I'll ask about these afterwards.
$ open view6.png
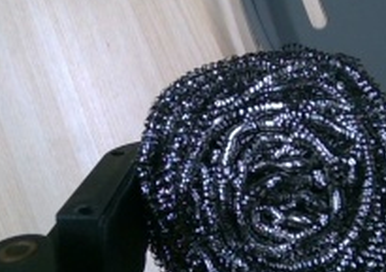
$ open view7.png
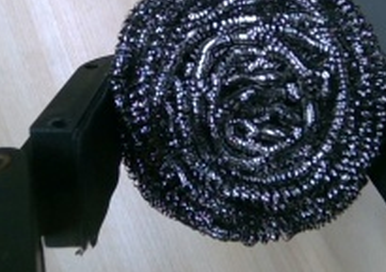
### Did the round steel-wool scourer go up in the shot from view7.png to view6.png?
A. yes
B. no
B

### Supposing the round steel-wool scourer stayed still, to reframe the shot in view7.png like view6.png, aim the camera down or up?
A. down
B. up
B

